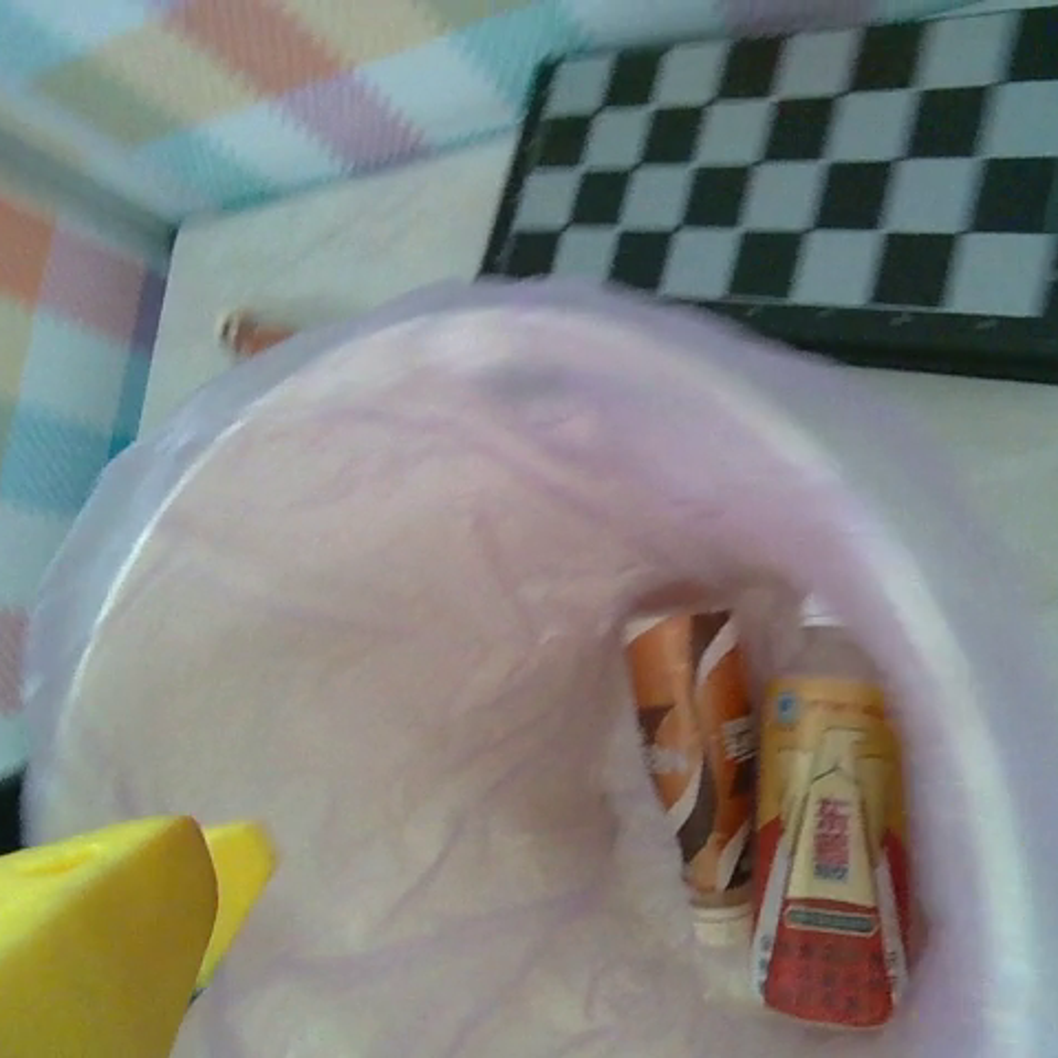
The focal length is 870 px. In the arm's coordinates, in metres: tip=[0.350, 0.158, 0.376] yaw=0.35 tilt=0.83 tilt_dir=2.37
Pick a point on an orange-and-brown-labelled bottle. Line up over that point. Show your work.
Orange-and-brown-labelled bottle: pixel (682, 750)
Going straight down, the gripper lands at: (967, 788)
Gap right in the image: about -0.122 m
Gap up in the image: about 0.018 m
Image right, in the arm's axes = (cos(yaw), sin(yaw)) = (cos(0.35), sin(0.35)) = (0.939, 0.343)
Image up, in the arm's axes = (-sin(yaw), cos(yaw)) = (-0.343, 0.939)
Move = gap right * image right + gap up * image up = -0.122 * (0.939, 0.343) + 0.018 * (-0.343, 0.939) = (-0.121, -0.025) m
Target = tip + move = (0.350, 0.158) + (-0.121, -0.025) = (0.229, 0.133) m
Distance to move = sqrt((-0.121)^2 + (-0.025)^2) = 0.124 m
Lined up to begin with (within 0.02 m)? 0.124 >= 0.02, so no
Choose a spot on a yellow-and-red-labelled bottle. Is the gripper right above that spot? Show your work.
Yellow-and-red-labelled bottle: pixel (825, 882)
Going straight down, the gripper lands at: (967, 788)
Gap right in the image: about -0.053 m
Gap up in the image: about -0.037 m
Image right, in the arm's axes = (cos(yaw), sin(yaw)) = (cos(0.35), sin(0.35)) = (0.939, 0.343)
Image up, in the arm's axes = (-sin(yaw), cos(yaw)) = (-0.343, 0.939)
Move = gap right * image right + gap up * image up = -0.053 * (0.939, 0.343) + (-0.037) * (-0.343, 0.939) = (-0.037, -0.053) m
Target = tip + move = (0.350, 0.158) + (-0.037, -0.053) = (0.313, 0.105) m
Distance to move = sqrt((-0.037)^2 + (-0.053)^2) = 0.065 m
Lined up (within 0.02 m)? 0.065 >= 0.02, so no
